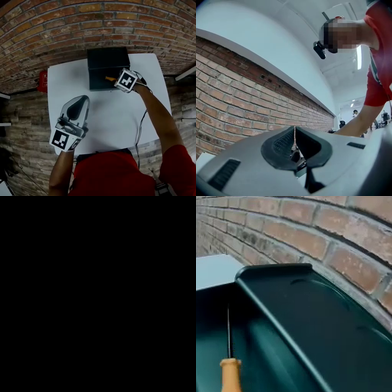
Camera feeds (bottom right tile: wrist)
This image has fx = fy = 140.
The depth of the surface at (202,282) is 275 mm.
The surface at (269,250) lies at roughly 461 mm from the camera.
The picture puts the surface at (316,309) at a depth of 174 mm.
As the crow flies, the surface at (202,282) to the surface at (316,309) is 251 mm.
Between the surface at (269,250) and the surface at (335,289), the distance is 295 mm.
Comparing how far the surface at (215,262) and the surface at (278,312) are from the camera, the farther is the surface at (215,262).
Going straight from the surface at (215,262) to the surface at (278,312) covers 325 mm.
